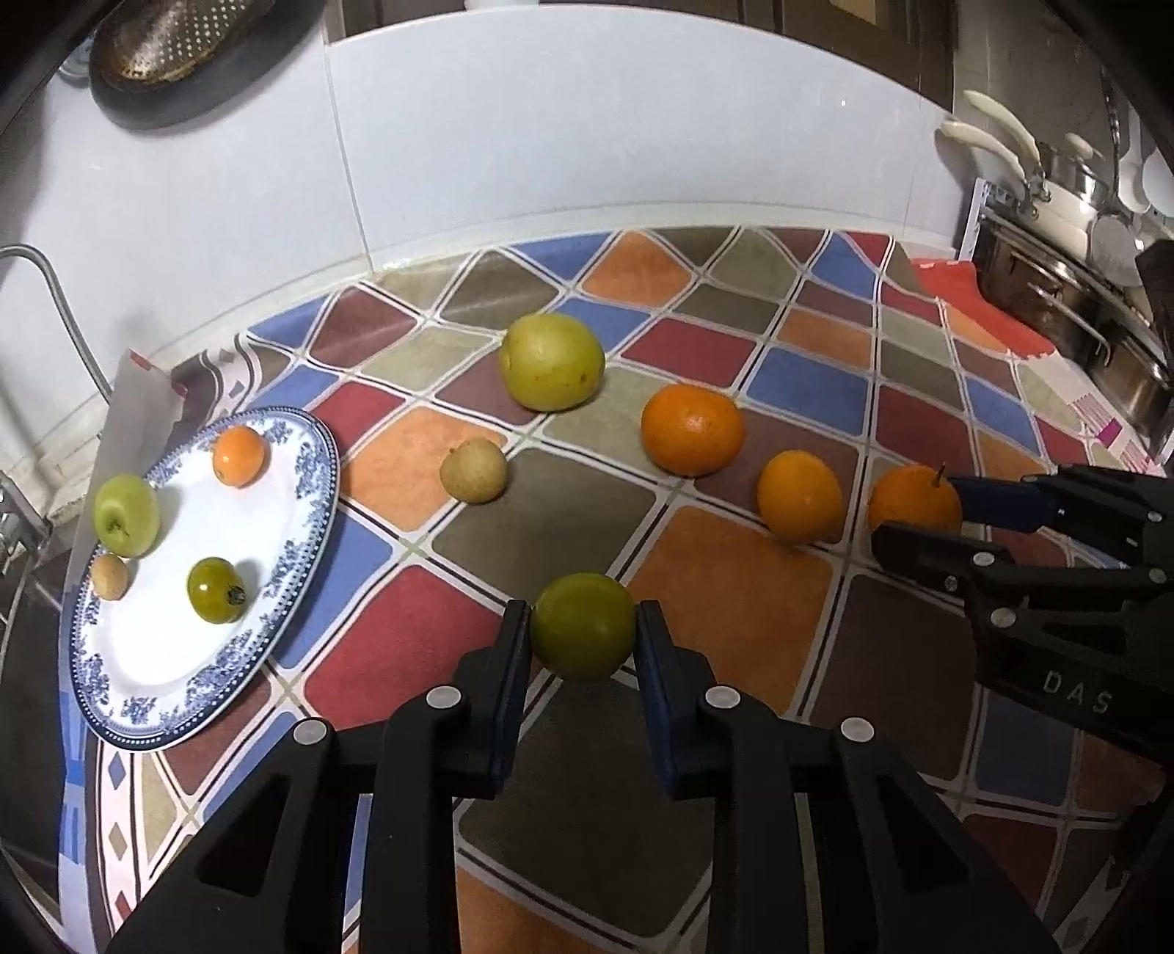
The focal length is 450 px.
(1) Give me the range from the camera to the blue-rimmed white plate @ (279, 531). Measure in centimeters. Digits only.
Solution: 17.5
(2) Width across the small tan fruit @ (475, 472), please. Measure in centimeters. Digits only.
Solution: 2.7
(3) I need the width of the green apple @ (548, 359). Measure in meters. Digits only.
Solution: 0.050
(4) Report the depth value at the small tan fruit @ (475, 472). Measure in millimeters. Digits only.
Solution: 173
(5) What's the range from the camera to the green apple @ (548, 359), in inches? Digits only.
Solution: 7.7
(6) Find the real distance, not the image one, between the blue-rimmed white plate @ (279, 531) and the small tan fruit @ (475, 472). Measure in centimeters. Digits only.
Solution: 10.1
